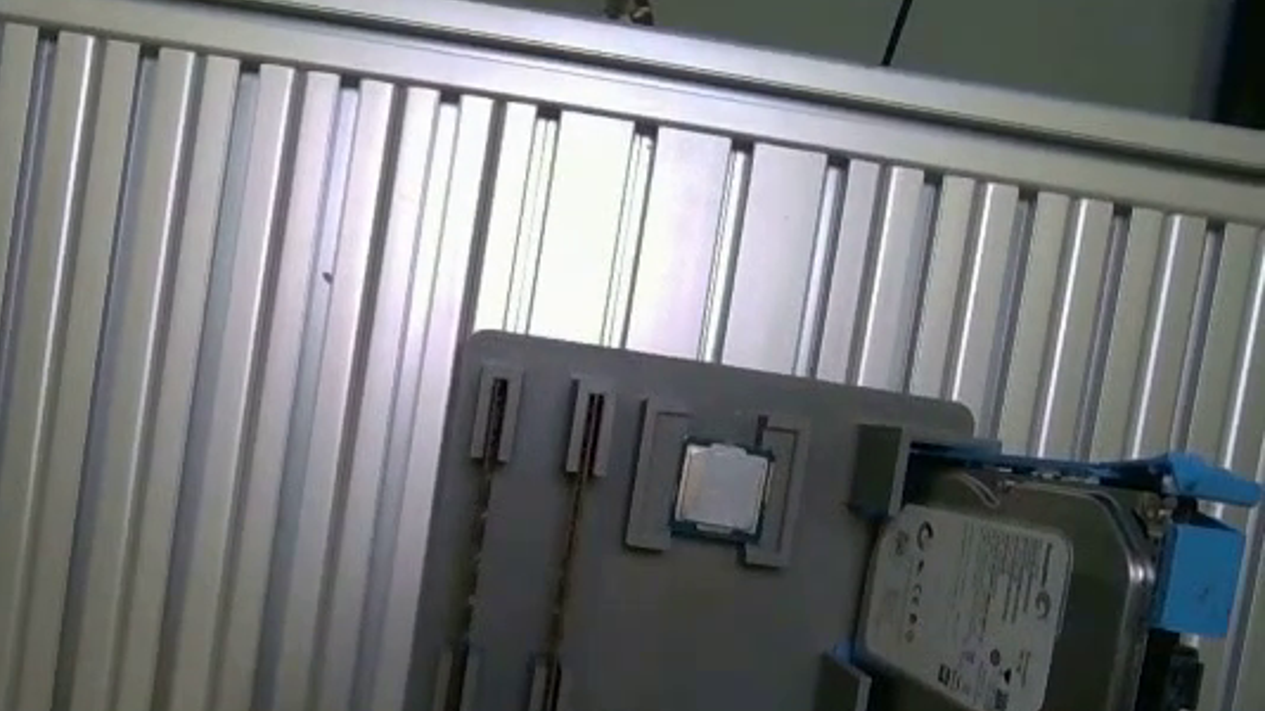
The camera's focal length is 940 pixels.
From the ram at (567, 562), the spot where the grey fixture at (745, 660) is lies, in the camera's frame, 7.2 centimeters right, 4.0 centimeters down and 0.8 centimeters forward.
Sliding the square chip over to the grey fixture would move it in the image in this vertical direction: down.
